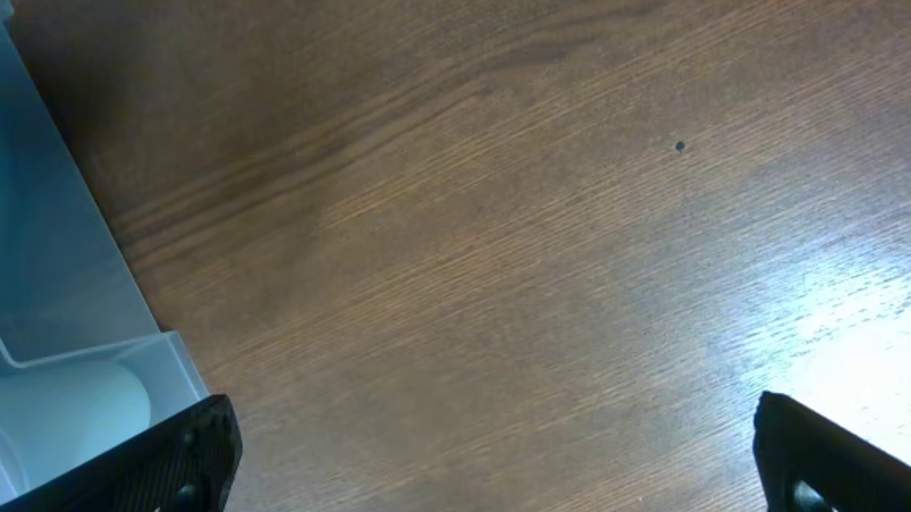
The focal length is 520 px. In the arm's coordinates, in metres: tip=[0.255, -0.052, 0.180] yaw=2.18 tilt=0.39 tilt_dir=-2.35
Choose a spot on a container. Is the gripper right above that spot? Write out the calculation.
Container: pixel (89, 378)
Where the gripper would land: (512, 282)
Error right in the image ≈ -0.214 m
Error up in the image ≈ -0.047 m
Image right, in the arm's axes = (cos(yaw), sin(yaw)) = (cos(2.18), sin(2.18)) = (-0.572, 0.820)
Image up, in the arm's axes = (-sin(yaw), cos(yaw)) = (-0.820, -0.572)
Move = error right × image right + error up × image up = -0.214 × (-0.572, 0.820) + (-0.047) × (-0.820, -0.572) = (0.161, -0.149) m
Target = tip + move = (0.255, -0.052) + (0.161, -0.149) = (0.416, -0.201) m
Length of the move = √(0.161² + (-0.149)²) = 0.219 m
Lined up (within 0.02 m)? 0.219 ≥ 0.02, so no
